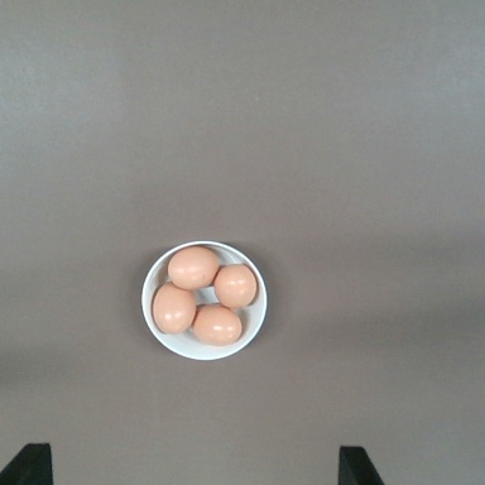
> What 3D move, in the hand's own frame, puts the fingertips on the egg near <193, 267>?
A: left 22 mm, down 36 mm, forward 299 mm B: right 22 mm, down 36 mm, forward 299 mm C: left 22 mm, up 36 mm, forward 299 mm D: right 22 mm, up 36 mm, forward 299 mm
C
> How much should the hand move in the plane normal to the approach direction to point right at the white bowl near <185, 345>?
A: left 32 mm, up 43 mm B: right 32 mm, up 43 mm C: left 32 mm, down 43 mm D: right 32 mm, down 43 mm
C
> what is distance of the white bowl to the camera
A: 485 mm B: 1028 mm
A
